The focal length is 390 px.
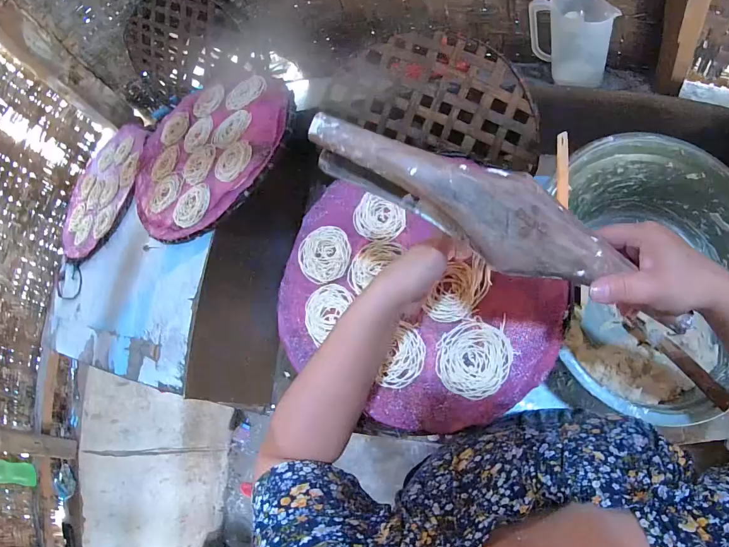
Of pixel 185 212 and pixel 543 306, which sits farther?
pixel 185 212

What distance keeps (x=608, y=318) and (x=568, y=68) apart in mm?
456

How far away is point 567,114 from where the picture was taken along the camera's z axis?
0.528 m

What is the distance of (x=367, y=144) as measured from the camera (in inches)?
10.15

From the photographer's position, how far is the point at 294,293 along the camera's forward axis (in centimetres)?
50.5

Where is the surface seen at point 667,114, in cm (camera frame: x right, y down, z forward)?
(50.2, -27.7, 46.5)

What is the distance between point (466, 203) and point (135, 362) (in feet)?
1.877

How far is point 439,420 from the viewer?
0.380m

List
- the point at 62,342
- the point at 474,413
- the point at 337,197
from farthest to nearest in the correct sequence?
the point at 62,342, the point at 337,197, the point at 474,413

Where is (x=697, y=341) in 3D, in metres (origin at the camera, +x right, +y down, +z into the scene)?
(0.499, 0.104, 0.418)

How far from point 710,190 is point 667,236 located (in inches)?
15.82

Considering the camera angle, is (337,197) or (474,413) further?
(337,197)

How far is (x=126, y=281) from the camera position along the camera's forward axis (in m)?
0.619

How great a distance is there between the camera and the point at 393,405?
0.410 metres

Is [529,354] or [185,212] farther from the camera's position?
[185,212]

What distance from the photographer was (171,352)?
0.523 metres

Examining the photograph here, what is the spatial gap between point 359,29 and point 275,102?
26.0 cm

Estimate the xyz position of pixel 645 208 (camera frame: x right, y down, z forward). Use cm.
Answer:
(49.5, -12.0, 55.1)

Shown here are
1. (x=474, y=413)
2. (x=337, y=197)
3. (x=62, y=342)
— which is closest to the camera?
(x=474, y=413)

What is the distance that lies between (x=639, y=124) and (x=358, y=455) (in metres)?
1.294

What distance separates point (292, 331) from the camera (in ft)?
1.606

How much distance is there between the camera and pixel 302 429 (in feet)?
1.072

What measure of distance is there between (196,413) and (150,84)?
1160 millimetres
